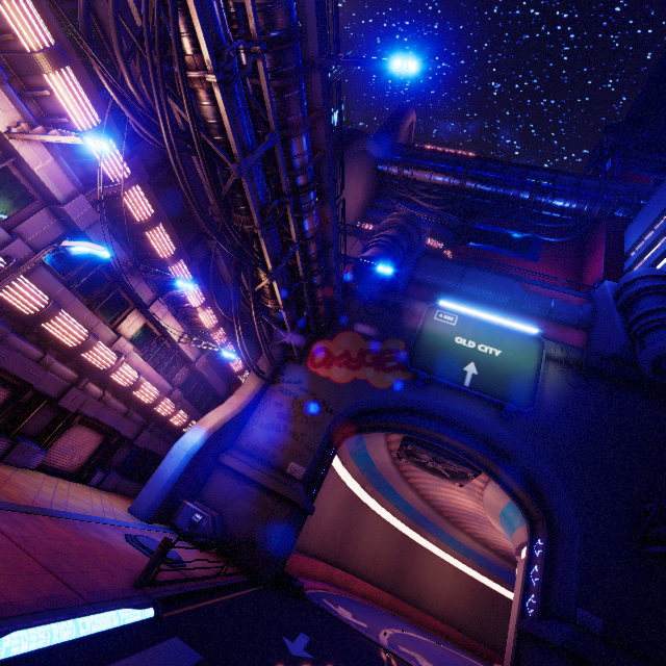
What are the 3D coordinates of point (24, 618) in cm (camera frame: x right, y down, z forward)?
(-434, 402, 468)

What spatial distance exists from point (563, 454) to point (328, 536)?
20.7 meters

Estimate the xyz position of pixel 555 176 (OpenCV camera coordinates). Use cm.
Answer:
(2571, -1812, 3853)

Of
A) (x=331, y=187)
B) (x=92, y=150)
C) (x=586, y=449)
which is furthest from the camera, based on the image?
(x=586, y=449)

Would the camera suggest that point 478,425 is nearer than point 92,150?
No

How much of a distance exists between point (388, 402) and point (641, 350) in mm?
14023

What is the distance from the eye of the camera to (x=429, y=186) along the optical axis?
43094 mm

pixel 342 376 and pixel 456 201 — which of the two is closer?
pixel 342 376

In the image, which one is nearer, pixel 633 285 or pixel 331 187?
pixel 331 187

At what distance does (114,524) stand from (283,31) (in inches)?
653

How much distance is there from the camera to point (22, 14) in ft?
25.5

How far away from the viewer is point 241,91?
1109 cm

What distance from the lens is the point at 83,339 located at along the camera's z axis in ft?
38.4

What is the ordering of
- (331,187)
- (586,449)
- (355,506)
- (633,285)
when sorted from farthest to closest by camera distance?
(355,506) → (633,285) → (586,449) → (331,187)

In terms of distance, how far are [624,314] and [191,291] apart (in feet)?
84.9

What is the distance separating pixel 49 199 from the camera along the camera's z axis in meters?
10.1

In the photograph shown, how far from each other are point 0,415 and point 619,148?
63503 mm

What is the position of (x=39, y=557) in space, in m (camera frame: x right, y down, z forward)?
(-5.76, 4.39, 6.52)

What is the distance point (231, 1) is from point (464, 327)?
19.4m

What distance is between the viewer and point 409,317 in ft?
77.3

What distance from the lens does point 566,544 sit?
16547mm

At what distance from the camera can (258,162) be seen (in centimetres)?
1304

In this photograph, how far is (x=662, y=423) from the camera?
18.5 meters
